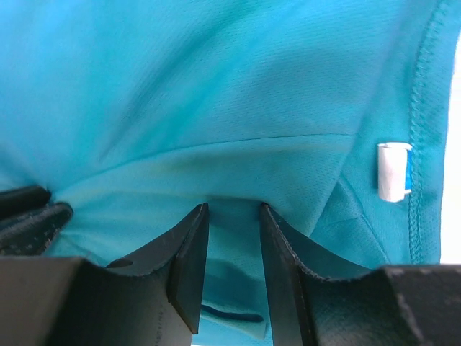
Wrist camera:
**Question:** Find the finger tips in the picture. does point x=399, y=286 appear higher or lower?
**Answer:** Lower

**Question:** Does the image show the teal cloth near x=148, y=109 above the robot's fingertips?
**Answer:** Yes

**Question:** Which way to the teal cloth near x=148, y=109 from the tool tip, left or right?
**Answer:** Left

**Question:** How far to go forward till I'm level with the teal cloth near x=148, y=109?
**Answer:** 3cm

